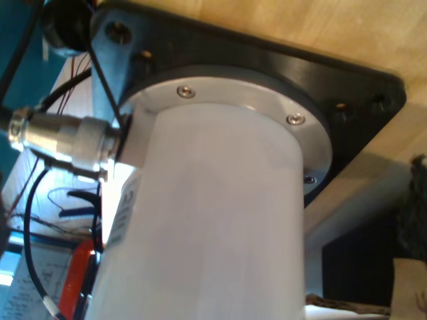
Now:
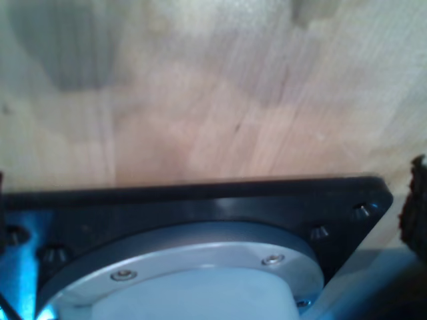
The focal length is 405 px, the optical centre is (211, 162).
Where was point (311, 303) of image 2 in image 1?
[316, 182]
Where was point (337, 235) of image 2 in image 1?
[353, 124]
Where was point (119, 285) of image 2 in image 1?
[180, 100]
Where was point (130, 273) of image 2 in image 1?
[190, 91]
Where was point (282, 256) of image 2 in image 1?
[303, 118]
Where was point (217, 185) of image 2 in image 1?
[270, 42]
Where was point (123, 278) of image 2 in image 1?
[184, 95]
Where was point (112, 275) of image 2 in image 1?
[178, 89]
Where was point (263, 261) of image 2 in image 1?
[287, 118]
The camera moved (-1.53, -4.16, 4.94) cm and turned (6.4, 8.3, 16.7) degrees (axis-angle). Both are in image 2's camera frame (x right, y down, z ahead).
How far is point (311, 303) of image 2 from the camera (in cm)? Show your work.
Same point in image 1: (316, 182)
Lens distortion: small
Without the rotation = (316, 182) rotated by (-6.4, -8.3, -16.7) degrees = (264, 204)
Parallax in y = 204 - 303 = -99 px
Pixels from centre = 204 - 162 = 42 px
Depth = (focal length · move down - pixels from centre · move ahead) / parallax = (405 · (-4.16) - 42 · 4.94) / (-99) = (-1684.8 - 207.48) / (-99) = -1892.28 / (-99) = 19.1 cm
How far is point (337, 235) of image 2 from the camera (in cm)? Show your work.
Same point in image 1: (353, 124)
Lens distortion: small
Without the rotation = (353, 124) rotated by (-6.4, -8.3, -16.7) degrees = (280, 140)
Parallax in y = 140 - 235 = -95 px
Pixels from centre = 140 - 162 = -22 px
Depth = (focal length · move down - pixels from centre · move ahead) / parallax = (405 · (-4.16) - (-22) · 4.94) / (-95) = (-1684.8 - (-108.68)) / (-95) = -1576.12 / (-95) = 16.6 cm
